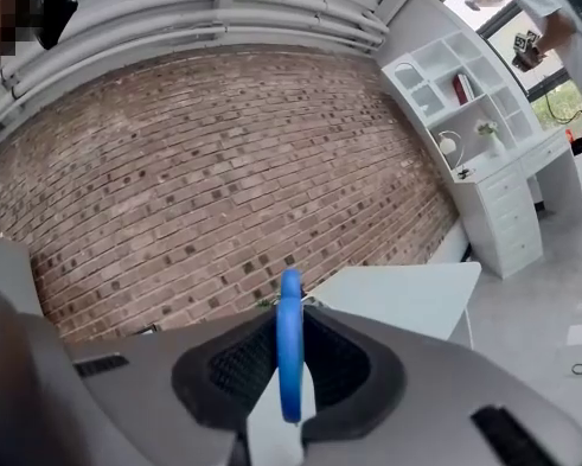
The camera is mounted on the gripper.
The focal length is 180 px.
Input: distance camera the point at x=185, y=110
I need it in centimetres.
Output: Around 77.7 centimetres.
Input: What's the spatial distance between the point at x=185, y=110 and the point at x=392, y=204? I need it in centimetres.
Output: About 143.1 centimetres.
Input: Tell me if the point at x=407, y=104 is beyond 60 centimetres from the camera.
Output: Yes.
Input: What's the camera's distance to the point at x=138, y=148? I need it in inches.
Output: Close to 26.3 inches.
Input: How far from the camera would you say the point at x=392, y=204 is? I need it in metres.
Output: Approximately 1.142 metres.
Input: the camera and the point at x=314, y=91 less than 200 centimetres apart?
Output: Yes.
